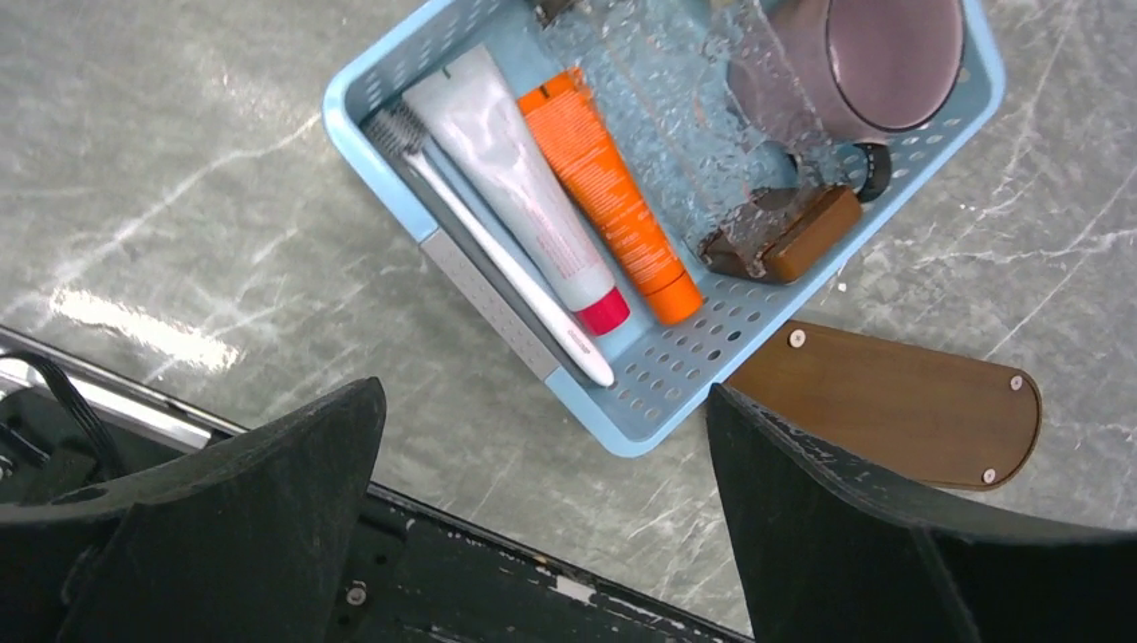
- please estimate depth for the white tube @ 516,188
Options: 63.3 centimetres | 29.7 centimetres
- 29.7 centimetres
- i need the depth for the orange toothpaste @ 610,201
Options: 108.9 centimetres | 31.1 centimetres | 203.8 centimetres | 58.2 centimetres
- 31.1 centimetres
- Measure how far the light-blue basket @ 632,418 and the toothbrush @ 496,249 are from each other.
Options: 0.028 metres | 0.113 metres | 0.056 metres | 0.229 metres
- 0.113 metres
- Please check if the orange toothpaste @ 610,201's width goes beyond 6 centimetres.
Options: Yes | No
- No
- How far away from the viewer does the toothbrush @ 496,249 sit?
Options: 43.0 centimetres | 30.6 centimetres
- 30.6 centimetres
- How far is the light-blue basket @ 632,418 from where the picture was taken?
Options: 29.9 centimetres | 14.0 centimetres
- 29.9 centimetres
